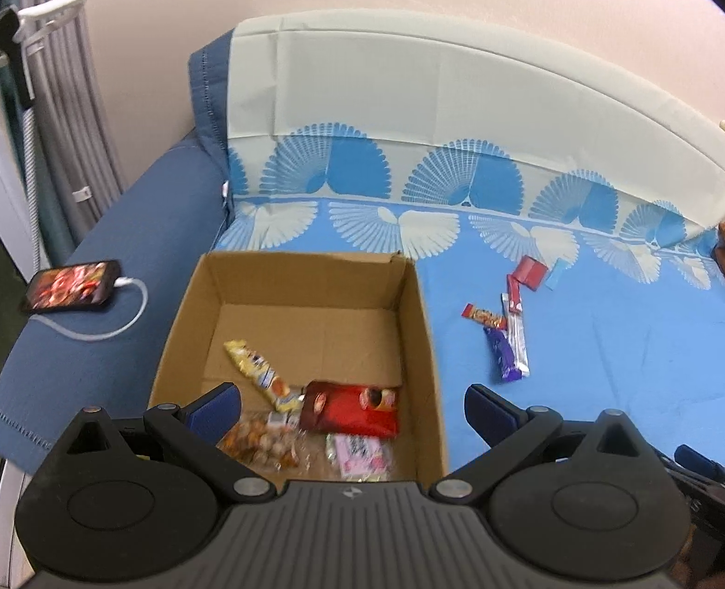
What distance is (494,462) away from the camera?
6.7cm

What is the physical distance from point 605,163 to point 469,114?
360 millimetres

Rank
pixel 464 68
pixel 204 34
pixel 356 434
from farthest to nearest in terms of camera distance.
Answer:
pixel 204 34, pixel 464 68, pixel 356 434

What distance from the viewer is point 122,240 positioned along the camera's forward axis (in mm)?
409

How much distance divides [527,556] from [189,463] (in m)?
0.07

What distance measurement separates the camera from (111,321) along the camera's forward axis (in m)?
0.32

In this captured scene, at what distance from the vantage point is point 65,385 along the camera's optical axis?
0.26 m

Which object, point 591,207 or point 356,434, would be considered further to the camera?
point 591,207

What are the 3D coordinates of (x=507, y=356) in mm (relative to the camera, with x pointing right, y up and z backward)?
(207, -87, -456)

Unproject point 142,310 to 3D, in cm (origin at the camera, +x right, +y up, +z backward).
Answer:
(-24.4, -1.7, -32.7)

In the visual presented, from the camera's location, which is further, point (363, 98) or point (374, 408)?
point (363, 98)

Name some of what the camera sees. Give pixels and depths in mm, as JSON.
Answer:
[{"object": "smooth printed cloth bedsheet", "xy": [596, 364], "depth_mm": 475}]

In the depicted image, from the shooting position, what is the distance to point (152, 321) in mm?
378

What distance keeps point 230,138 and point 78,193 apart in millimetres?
424

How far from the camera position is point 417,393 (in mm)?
372

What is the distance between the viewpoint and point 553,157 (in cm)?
62.6

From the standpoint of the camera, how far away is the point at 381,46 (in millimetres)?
516

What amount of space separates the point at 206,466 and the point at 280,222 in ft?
2.17
